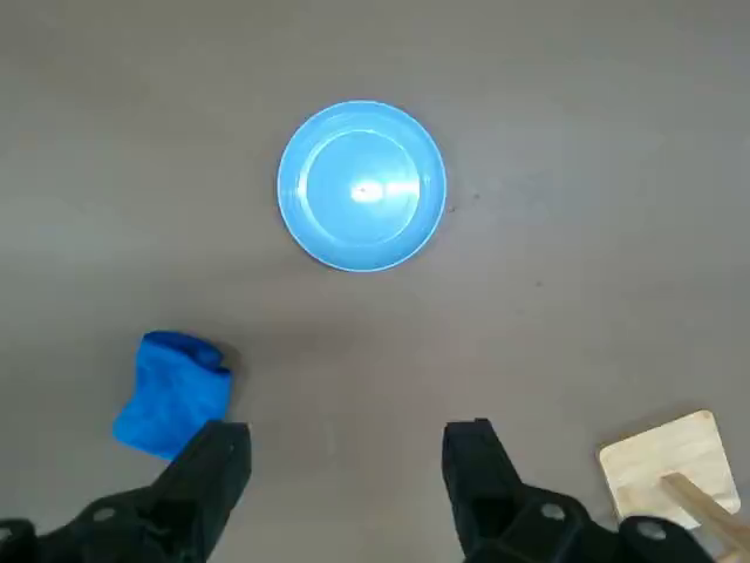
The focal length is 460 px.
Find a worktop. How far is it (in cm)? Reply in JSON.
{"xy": [585, 141], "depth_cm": 55.0}
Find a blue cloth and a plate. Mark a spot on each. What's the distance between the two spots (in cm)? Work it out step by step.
Blue cloth: at (174, 391), depth ~ 54.8 cm
Plate: at (362, 187), depth ~ 54.9 cm
Gap across the image ~ 33.7 cm
Depth gap = 54.9 - 54.8 = 0.1 cm
Distance = sqrt(gap across the image**2 + depth gap**2) = sqrt(33.7**2 + 0.1**2) = 33.7 cm
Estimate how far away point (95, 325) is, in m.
0.57
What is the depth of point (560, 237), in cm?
56.7
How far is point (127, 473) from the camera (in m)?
0.60
